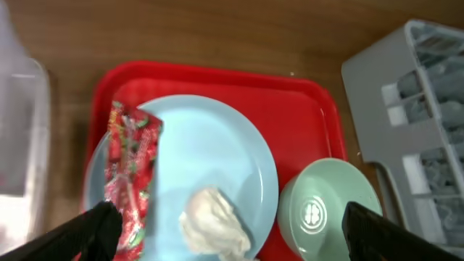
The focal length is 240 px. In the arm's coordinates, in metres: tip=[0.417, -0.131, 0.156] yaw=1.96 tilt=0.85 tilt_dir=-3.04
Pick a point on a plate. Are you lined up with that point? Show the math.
Plate: pixel (214, 151)
Spot straight below the gripper: (181, 214)
Offset right in the picture: about 0.031 m
Offset up in the picture: about 0.068 m
Picture right, in the arm's axes = (cos(yaw), sin(yaw)) = (cos(1.96), sin(1.96)) = (-0.379, 0.925)
Picture up, in the arm's axes = (-sin(yaw), cos(yaw)) = (-0.925, -0.379)
Move = offset right * picture right + offset up * picture up = 0.031 * (-0.379, 0.925) + 0.068 * (-0.925, -0.379) = (-0.075, 0.003) m
Target = tip + move = (0.417, -0.131) + (-0.075, 0.003) = (0.342, -0.128) m
Distance to move = sqrt((-0.075)^2 + 0.003^2) = 0.075 m
Lined up (within 0.02 m)? 0.075 >= 0.02, so no
